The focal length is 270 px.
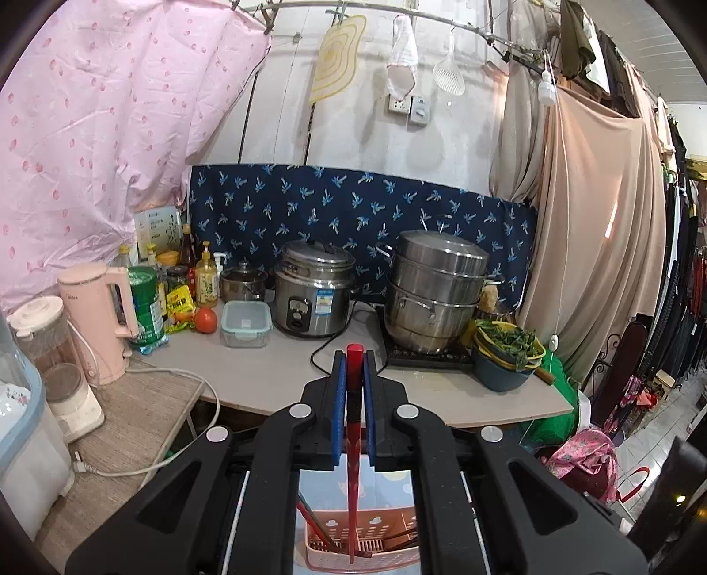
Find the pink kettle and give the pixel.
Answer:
[94,321]

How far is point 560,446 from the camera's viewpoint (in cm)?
67.8

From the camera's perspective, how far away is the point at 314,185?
0.92 meters

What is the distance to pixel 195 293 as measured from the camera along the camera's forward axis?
827 mm

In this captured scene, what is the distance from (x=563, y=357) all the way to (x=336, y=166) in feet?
4.64

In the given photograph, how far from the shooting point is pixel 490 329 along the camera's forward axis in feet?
2.34

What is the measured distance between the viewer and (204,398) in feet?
1.62

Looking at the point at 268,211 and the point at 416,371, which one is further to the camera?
the point at 268,211

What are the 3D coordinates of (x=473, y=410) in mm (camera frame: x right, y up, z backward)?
(306, -315, -596)

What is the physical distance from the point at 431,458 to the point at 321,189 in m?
0.96

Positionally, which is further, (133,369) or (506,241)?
(506,241)

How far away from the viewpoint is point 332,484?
401mm

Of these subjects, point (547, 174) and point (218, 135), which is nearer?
point (547, 174)

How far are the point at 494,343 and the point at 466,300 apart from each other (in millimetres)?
143

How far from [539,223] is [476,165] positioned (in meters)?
0.37

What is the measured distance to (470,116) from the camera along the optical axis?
3.083ft

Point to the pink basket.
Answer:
(362, 537)

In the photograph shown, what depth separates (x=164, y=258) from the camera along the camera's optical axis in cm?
78.0

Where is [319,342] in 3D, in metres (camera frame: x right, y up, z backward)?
(-0.105, -0.167, -0.810)
